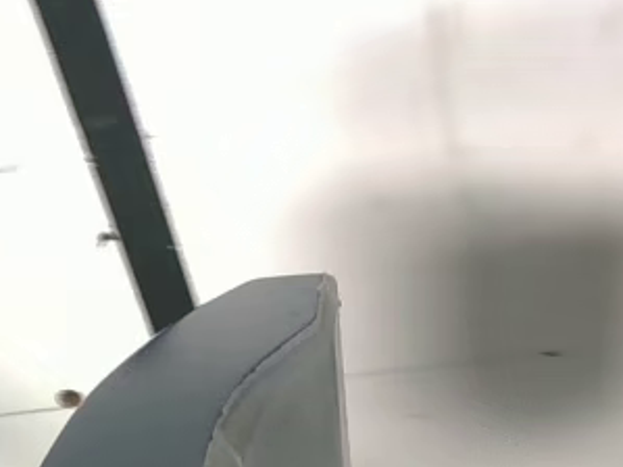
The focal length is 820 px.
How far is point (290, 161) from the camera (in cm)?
25.1
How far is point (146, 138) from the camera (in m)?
0.250
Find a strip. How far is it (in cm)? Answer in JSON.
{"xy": [109, 126], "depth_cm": 24.9}
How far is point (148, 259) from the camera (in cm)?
27.3
